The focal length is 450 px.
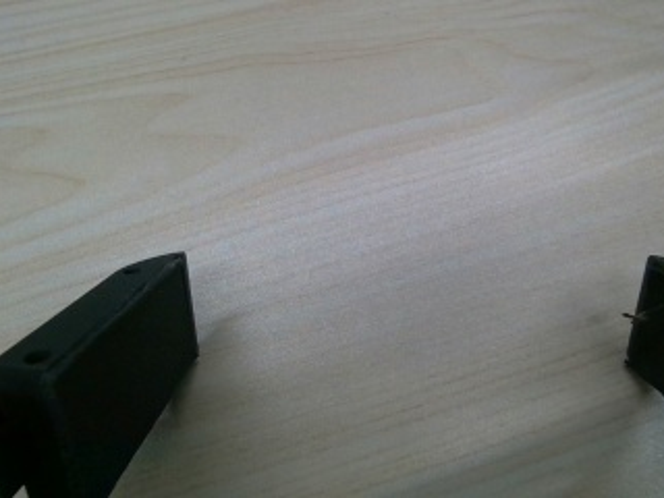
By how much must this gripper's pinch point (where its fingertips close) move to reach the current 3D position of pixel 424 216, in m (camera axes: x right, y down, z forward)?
(0.004, -0.016, 0.002)

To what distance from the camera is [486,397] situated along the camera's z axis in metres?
0.09

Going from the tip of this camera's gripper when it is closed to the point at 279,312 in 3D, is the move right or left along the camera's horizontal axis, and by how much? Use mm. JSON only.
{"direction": "left", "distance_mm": 32}

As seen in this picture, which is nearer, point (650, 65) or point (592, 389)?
point (592, 389)

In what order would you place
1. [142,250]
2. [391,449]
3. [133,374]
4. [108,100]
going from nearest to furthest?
[133,374]
[391,449]
[142,250]
[108,100]

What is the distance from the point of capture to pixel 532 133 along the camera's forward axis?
12.2cm

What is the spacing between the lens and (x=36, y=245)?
12.0 cm

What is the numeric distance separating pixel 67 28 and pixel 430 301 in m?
0.15

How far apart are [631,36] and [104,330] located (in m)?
0.17

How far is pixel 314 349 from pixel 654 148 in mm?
107

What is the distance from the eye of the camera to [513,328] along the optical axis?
100mm

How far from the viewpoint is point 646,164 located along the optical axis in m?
0.12

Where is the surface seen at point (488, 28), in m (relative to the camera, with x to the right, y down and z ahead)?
(0.051, -0.072, 0.142)

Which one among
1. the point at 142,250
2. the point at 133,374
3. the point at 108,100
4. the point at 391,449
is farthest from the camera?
the point at 108,100

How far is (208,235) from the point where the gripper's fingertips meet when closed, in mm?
52

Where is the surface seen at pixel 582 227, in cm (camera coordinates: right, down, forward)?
(6.4, -0.6, 10.9)

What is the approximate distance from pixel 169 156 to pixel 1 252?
47mm

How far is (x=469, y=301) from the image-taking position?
0.340 feet

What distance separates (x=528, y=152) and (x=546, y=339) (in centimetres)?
5.2

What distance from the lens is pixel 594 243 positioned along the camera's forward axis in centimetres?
10.7

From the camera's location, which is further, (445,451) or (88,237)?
(88,237)

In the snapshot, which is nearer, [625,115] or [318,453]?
[318,453]

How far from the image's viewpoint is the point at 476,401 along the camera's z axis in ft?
0.31

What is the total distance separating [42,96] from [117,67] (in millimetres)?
23

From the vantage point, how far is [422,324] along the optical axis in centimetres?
10.2

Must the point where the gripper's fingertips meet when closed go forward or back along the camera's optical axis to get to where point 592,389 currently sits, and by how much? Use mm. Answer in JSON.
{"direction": "back", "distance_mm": 19}

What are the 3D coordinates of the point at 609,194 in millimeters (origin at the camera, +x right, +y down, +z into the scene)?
(73, -14, 112)
